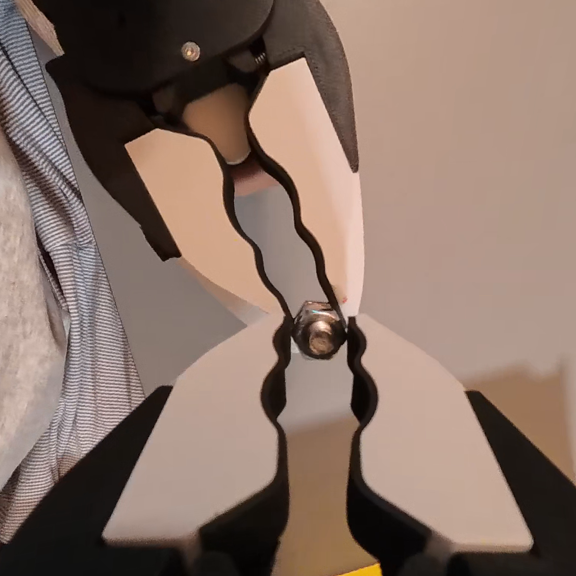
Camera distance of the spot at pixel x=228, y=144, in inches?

Depth: 7.1 inches.

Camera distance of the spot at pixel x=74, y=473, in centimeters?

Maybe 7.3 centimeters.

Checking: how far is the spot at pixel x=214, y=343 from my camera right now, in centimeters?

Somewhere near 29.4 centimeters.

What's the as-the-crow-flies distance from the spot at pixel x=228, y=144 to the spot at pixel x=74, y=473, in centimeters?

It comes to 14.1 centimeters.

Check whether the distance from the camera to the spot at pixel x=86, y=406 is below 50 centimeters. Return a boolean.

True

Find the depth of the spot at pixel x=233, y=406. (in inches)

Depth: 3.5 inches.

